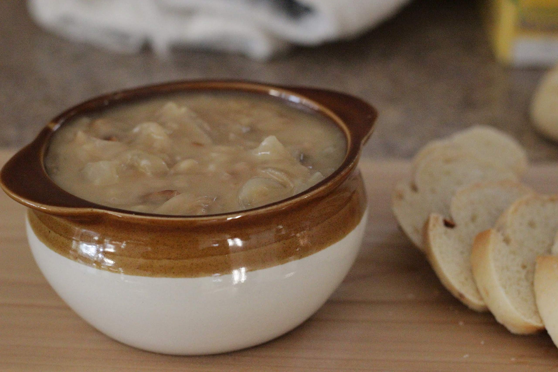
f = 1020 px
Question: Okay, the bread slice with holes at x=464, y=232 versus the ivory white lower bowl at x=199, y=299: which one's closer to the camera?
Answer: the ivory white lower bowl

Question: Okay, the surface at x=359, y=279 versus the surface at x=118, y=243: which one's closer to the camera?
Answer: the surface at x=118, y=243

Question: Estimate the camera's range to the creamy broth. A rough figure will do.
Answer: approx. 37 cm

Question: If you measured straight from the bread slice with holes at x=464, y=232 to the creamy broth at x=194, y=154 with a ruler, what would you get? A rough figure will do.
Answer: approx. 12 cm

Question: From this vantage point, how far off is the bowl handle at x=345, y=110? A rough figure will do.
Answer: approx. 40 cm

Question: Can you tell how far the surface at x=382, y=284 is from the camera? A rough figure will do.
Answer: approx. 40 cm

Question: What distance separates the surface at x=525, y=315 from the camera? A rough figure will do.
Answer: approx. 37 cm

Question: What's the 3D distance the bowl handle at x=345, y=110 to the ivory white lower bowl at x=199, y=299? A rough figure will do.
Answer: approx. 11 cm

